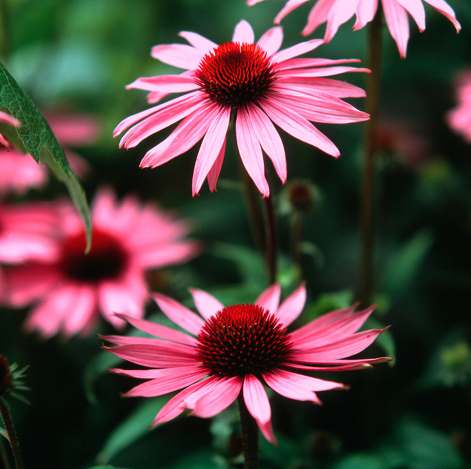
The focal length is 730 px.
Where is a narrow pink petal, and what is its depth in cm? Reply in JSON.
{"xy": [338, 347], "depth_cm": 23.9}
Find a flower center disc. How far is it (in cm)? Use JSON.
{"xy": [242, 341], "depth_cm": 24.1}
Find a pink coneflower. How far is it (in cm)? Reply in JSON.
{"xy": [242, 354], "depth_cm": 24.1}
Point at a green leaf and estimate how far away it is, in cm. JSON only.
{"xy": [131, 428], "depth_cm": 32.2}
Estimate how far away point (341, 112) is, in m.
0.238
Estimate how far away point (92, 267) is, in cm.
42.2
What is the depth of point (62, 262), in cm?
42.2
